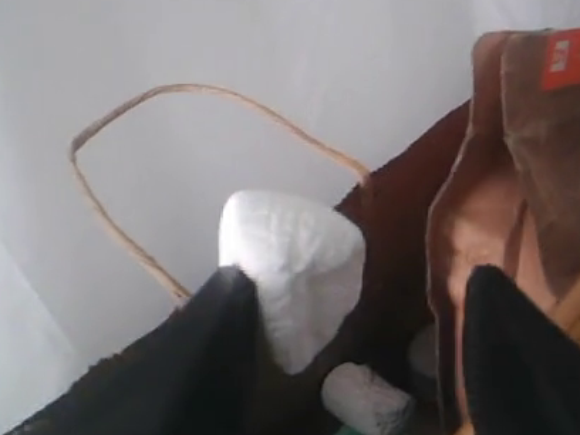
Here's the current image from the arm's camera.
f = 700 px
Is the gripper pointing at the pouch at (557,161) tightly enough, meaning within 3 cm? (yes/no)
No.

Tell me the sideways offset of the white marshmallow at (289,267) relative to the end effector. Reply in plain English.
The sideways correction needed to align the end effector with the white marshmallow at (289,267) is 0.4 in left.

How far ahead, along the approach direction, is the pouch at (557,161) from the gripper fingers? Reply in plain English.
The forward distance from the fingertips along the approach axis to the pouch at (557,161) is 2.8 in.

